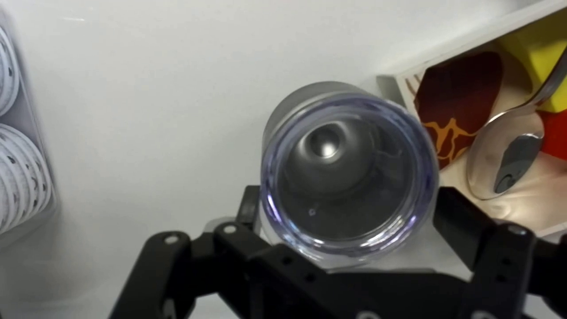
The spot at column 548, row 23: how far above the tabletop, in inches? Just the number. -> 1.2
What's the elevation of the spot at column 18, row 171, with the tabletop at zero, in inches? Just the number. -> 1.2
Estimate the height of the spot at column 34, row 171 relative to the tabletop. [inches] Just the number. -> 0.7
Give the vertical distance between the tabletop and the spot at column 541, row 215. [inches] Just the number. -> 1.9
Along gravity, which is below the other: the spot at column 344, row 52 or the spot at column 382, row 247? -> spot at column 344, row 52
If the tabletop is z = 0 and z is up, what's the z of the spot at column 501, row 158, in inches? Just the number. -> 0.7
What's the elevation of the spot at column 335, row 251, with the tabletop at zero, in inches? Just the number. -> 4.3
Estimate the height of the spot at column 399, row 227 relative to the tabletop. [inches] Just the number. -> 4.0
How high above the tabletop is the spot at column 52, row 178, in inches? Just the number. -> 0.0
